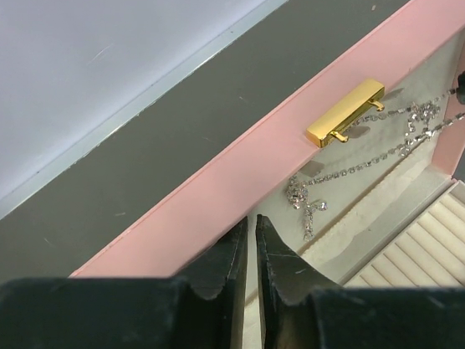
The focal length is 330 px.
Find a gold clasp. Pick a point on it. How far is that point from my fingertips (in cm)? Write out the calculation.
Where the fingertips would meet: at (250, 224), depth ≈ 14.9 cm
Gold clasp: at (329, 129), depth ≈ 10.9 cm
Forward = object depth - fingertip depth = 10.9 - 14.9 = -4.0 cm
Right of the fingertips ≈ 2.6 cm
Down from the fingertips ≈ -3.7 cm
Total distance = √(forward² + right² + down²) = √((-4.0)² + 2.6² + (-3.7)²) = 6.0 cm
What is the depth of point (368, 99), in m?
0.11
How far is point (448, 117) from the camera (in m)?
0.24
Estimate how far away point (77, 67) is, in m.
0.35
